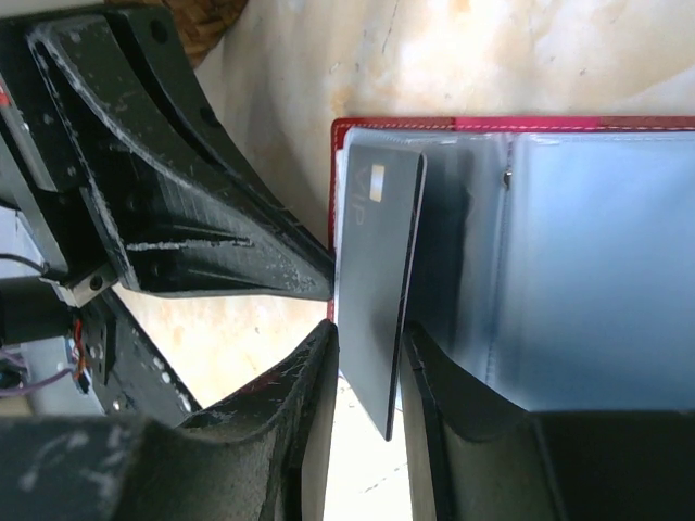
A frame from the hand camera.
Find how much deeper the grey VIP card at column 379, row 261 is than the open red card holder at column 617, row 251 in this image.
That's about 1.5 in.
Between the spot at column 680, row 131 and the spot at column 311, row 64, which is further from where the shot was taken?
The spot at column 311, row 64 is more distant.
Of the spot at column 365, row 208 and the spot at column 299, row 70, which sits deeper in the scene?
the spot at column 299, row 70
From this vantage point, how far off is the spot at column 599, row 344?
Around 4.4 in.
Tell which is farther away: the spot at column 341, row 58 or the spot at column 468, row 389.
The spot at column 341, row 58 is further away.
